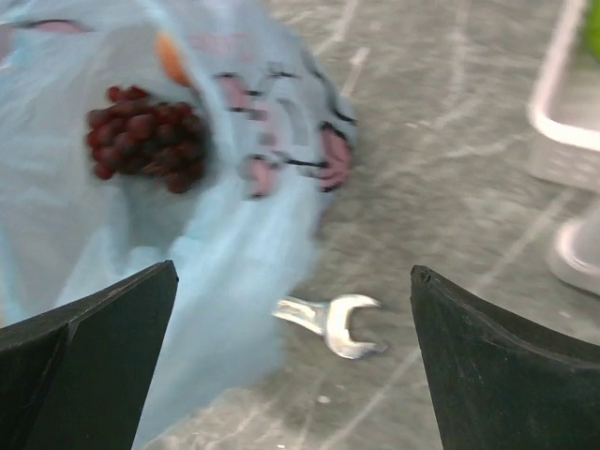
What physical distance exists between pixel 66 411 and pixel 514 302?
0.267 m

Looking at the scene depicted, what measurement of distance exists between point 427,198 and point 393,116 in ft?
0.266

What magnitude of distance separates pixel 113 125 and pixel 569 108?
0.380 meters

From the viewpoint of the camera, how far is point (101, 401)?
9.6 centimetres

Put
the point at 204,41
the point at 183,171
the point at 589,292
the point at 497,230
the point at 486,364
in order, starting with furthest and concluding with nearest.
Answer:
the point at 183,171 > the point at 497,230 > the point at 589,292 > the point at 204,41 > the point at 486,364

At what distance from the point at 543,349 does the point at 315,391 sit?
0.818 feet

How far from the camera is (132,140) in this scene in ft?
1.201

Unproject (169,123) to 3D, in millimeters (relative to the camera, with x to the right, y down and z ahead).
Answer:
(-120, -94, 375)

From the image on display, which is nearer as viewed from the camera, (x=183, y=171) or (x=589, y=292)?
(x=589, y=292)

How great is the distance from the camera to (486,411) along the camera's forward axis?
0.272 feet

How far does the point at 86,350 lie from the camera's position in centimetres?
9.0

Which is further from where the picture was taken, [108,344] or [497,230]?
[497,230]

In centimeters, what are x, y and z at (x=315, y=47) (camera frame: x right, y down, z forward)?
(1.5, -17.6, 40.2)

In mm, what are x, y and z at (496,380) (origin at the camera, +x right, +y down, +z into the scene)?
(38, 30, 78)

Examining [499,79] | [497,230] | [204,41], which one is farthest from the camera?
[499,79]

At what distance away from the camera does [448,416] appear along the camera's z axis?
10.3cm

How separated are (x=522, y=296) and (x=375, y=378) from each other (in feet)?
0.375

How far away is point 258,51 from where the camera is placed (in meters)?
0.195

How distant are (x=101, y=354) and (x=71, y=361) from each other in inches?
0.47

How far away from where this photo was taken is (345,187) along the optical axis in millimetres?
341

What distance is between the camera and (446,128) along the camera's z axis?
12.80 inches

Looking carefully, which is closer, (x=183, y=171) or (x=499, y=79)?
(x=499, y=79)

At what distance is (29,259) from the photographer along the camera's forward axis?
0.291 metres
